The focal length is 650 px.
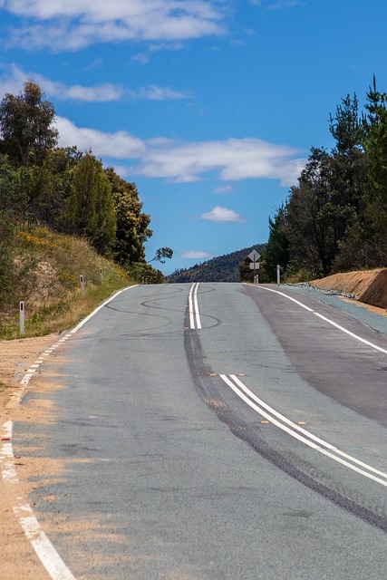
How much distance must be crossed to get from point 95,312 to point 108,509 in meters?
21.0

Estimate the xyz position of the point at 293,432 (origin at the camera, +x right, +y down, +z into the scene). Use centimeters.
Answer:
(137, 197, 895)

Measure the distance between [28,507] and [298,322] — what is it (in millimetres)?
17667

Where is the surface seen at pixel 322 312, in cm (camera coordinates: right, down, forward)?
(495, 85, 2503)

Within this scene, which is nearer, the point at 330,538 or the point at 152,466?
the point at 330,538

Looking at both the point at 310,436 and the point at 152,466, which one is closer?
the point at 152,466

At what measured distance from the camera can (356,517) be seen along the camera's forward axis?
5.53 meters

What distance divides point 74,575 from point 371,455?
4.66m

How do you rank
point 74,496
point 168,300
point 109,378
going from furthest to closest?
point 168,300 > point 109,378 > point 74,496

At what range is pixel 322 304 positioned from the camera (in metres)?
27.6

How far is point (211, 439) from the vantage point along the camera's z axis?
331 inches

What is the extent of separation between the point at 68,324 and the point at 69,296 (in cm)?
839

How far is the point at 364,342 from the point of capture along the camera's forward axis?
18641mm

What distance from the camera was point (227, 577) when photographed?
4.26m

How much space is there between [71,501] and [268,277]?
69.7m

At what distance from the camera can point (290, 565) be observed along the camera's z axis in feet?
14.7

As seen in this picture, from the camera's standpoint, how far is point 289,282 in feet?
168

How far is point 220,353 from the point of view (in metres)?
16.4

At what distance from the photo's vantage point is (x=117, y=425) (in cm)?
911

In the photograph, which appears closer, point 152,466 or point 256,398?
point 152,466

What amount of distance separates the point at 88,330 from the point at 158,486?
50.2 feet

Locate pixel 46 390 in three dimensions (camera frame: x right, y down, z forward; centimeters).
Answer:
(-266, 182, 1179)

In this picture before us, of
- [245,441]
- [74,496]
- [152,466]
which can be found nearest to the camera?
[74,496]
